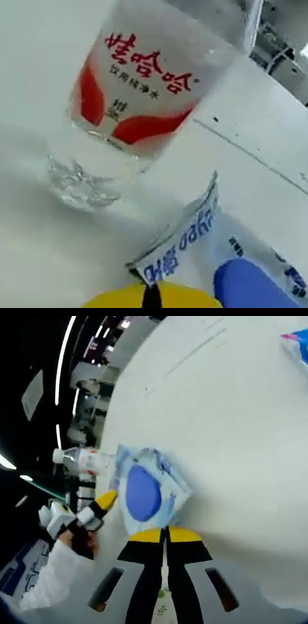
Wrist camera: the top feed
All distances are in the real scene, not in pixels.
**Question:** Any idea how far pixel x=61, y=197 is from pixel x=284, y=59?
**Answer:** My estimate is 335.4 centimeters.

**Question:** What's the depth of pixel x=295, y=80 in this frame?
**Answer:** 293.7 centimeters, roughly.

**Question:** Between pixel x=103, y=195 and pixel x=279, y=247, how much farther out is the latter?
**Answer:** Roughly 9.5 centimeters farther from the camera.

